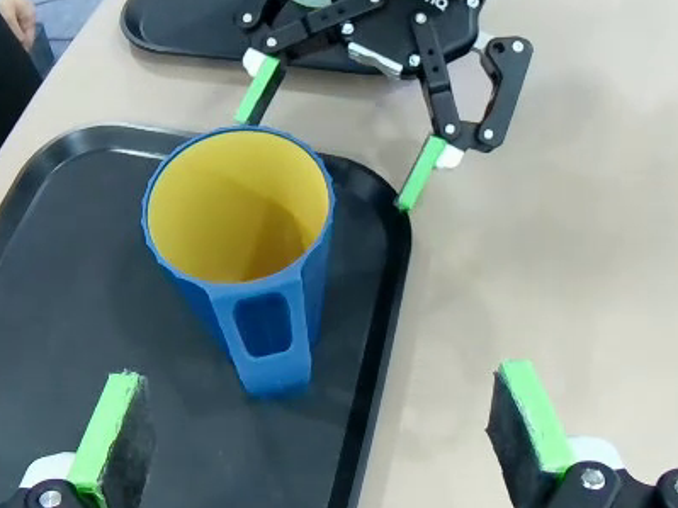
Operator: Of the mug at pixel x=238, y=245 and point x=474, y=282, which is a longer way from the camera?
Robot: Point x=474, y=282
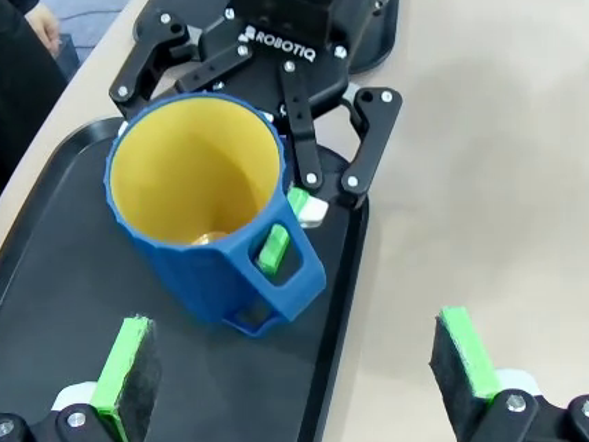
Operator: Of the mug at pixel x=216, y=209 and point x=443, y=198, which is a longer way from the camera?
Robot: Point x=443, y=198
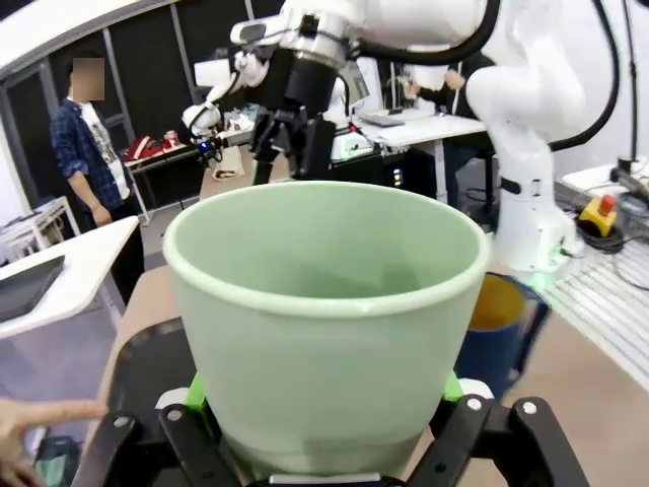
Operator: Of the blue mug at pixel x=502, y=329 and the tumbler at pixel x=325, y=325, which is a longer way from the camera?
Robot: The blue mug
